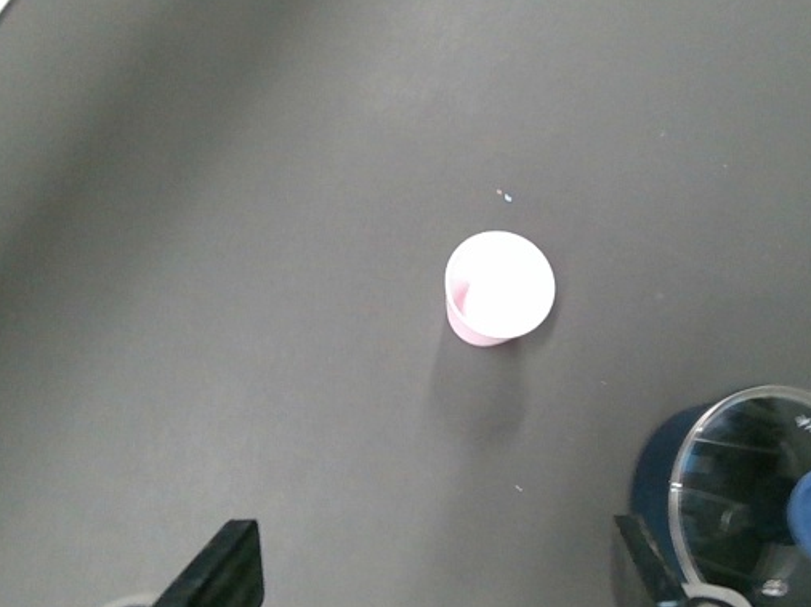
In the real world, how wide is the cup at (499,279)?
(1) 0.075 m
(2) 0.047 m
1

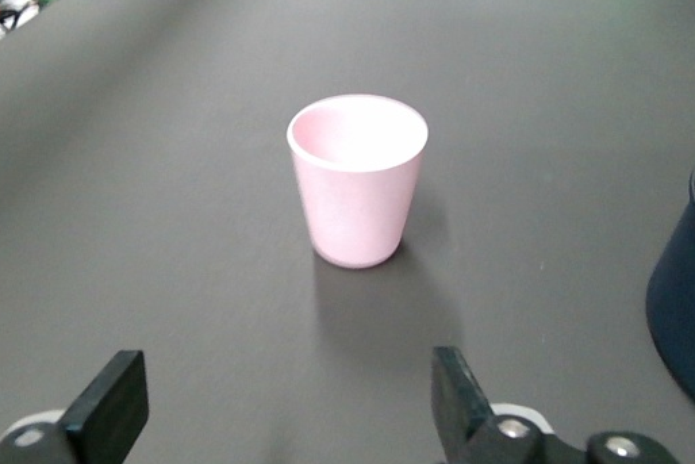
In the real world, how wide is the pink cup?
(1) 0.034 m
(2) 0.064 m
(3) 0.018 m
2

